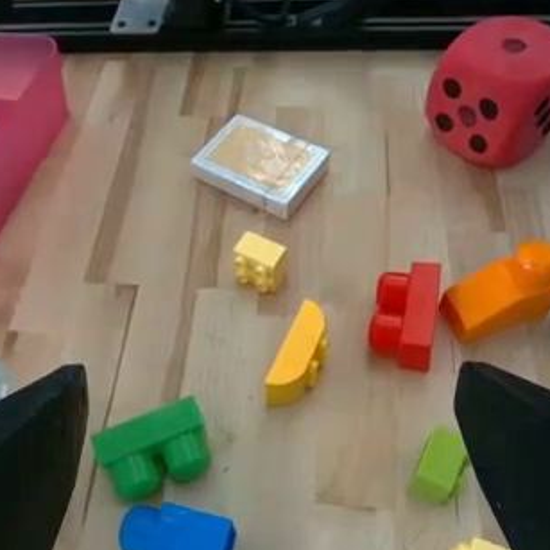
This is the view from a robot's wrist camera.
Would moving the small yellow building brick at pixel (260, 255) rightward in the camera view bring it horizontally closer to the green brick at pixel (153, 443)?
no

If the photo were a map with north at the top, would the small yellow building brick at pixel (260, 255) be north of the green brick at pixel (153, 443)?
yes

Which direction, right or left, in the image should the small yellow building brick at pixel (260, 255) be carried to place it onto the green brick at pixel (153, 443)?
left

